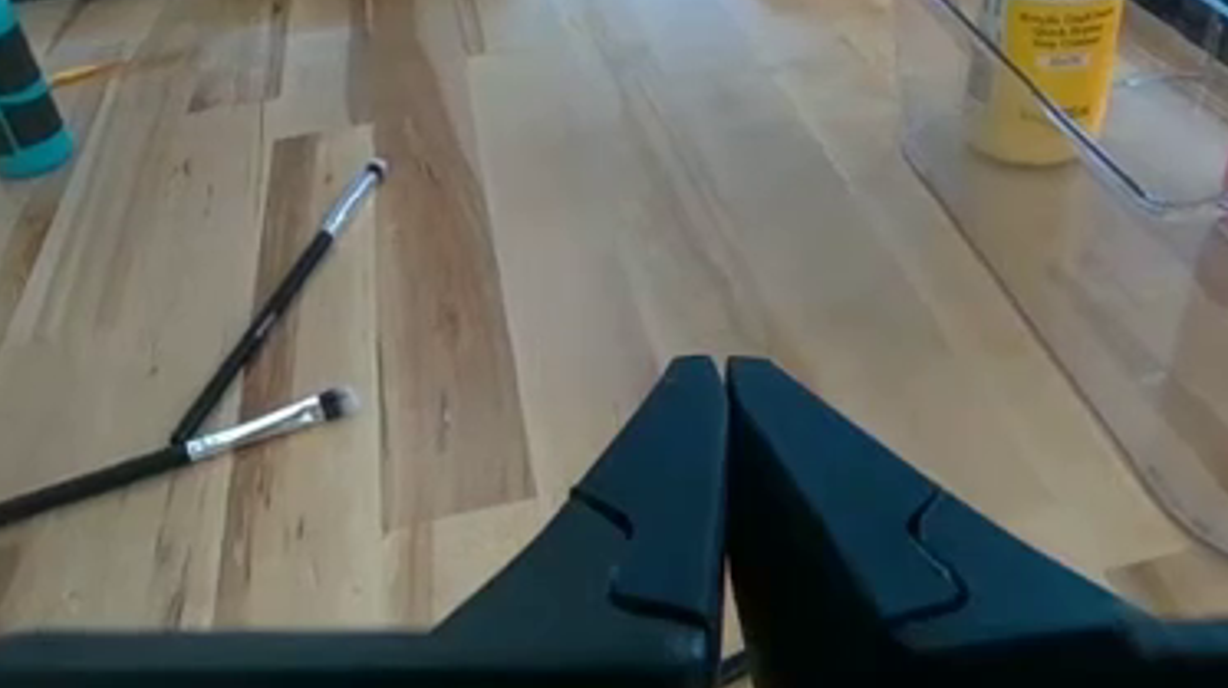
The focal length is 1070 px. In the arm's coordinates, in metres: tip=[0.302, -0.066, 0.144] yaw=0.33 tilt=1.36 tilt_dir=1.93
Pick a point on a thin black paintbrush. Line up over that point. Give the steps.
Thin black paintbrush: pixel (330, 406)
Spot straight below the gripper: below the image
Gap right in the image ≈ -0.119 m
Gap up in the image ≈ 0.164 m
Image right, in the arm's axes = (cos(yaw), sin(yaw)) = (cos(0.33), sin(0.33)) = (0.946, 0.324)
Image up, in the arm's axes = (-sin(yaw), cos(yaw)) = (-0.324, 0.946)
Move = gap right * image right + gap up * image up = -0.119 * (0.946, 0.324) + 0.164 * (-0.324, 0.946) = (-0.166, 0.117) m
Goal = tip + move = (0.302, -0.066) + (-0.166, 0.117) = (0.136, 0.051) m
Distance to move = sqrt((-0.166)^2 + 0.117^2) = 0.203 m
Lined up before moving (within 0.02 m)? 0.203 >= 0.02, so no
